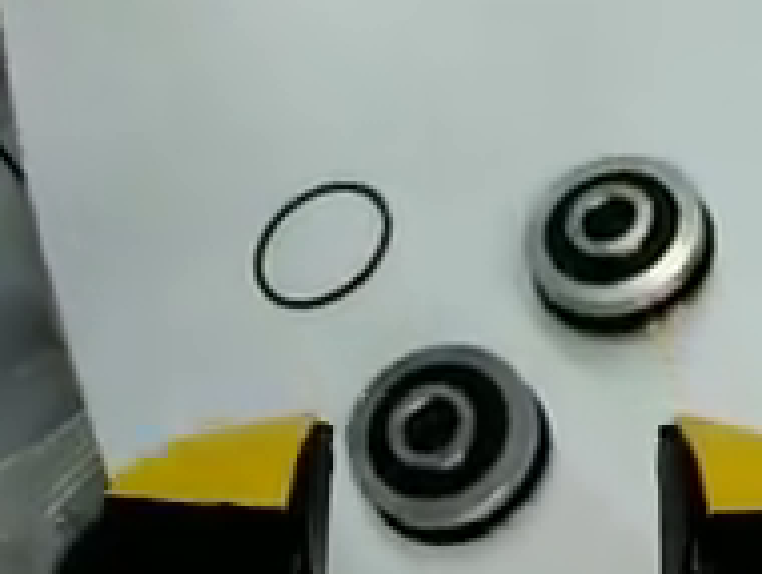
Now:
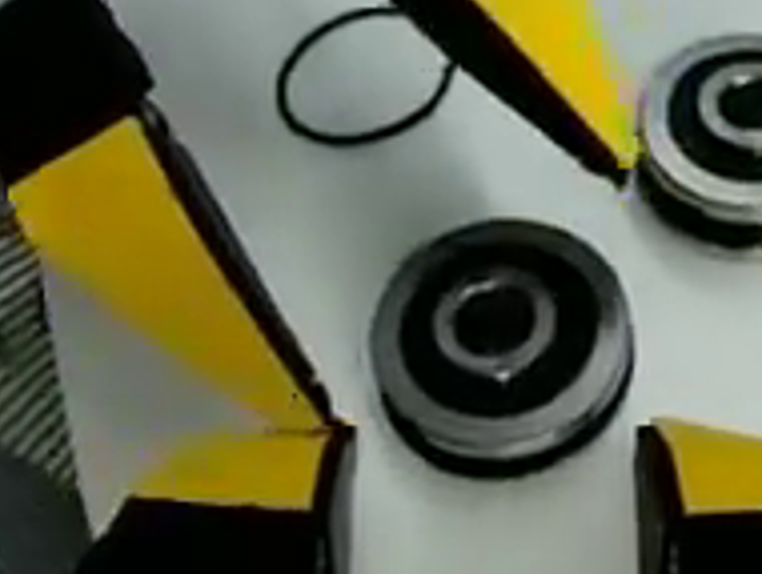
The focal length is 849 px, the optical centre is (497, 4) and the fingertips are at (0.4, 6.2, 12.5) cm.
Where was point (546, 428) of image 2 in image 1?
[482, 499]
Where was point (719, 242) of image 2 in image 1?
[603, 331]
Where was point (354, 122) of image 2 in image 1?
[318, 286]
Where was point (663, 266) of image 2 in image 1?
[563, 357]
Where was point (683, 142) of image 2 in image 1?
[559, 261]
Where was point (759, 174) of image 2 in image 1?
[623, 274]
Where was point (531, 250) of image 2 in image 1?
[453, 368]
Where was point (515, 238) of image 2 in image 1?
[441, 361]
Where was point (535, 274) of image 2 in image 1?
[457, 387]
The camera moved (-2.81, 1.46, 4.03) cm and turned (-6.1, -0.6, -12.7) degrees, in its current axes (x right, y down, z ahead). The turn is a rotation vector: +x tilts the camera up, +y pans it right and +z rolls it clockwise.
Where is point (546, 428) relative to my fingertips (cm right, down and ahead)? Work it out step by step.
Match in image 1: (482, 499)
Lens distortion: too large to triangulate
Estimated depth ≈ 11.5 cm
Right of the camera ≈ 0.7 cm
Down from the camera ≈ 6.3 cm
From the fingertips = (right, down, depth) - fingertips = (0.7, 6.3, 11.5) - (0.4, 6.2, 12.5) = (0.3, 0.1, -1.0) cm
Between the fingers? yes
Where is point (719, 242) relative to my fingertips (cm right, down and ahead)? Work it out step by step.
Match in image 1: (603, 331)
Lens distortion: significant, but it mostly cancels in the depth
With the camera's turn undone = (603, 331) rotated by (6.1, 0.6, 12.7) degrees = (546, 247)
Disparity in x = 546 - 719 = -173 px
Pixels from centre = 546 - 497 = 49 px
Depth = (focal length × move right - pixels from centre × move ahead) / disparity = (849 × (-2.81) - 49 × 4.03) / (-173) = (-2385.69 - 197.47) / (-173) = -2583.16 / (-173) = 14.9 cm
Right of the camera ≈ 4.1 cm
Down from the camera ≈ 4.4 cm
From the fingertips = (right, down, depth) - fingertips = (4.1, 4.4, 14.9) - (0.4, 6.2, 12.5) = (3.7, -1.8, 2.4) cm
Between the fingers? no
